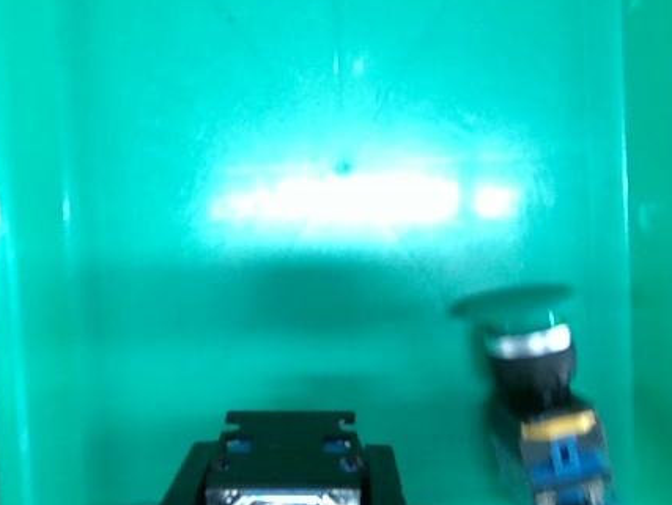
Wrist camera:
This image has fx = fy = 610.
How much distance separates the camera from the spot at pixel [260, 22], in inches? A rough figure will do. 9
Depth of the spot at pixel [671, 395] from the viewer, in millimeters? 216
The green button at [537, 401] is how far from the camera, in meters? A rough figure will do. 0.20
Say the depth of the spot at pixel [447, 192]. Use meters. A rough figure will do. 0.23
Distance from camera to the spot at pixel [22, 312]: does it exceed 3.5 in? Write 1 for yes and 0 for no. 1
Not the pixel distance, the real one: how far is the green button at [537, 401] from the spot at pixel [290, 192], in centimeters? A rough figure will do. 11
